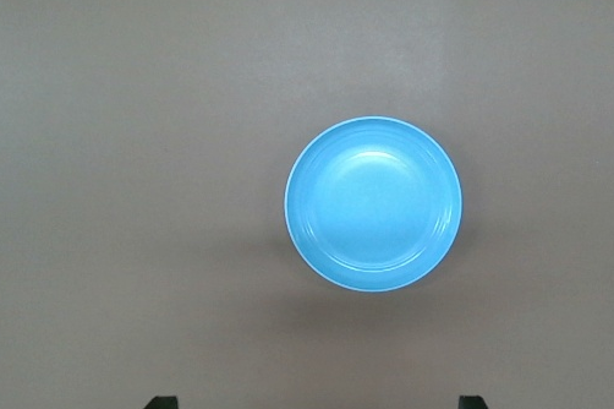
Measured across, the blue plate at pixel (374, 203) comes to 19.8 cm.
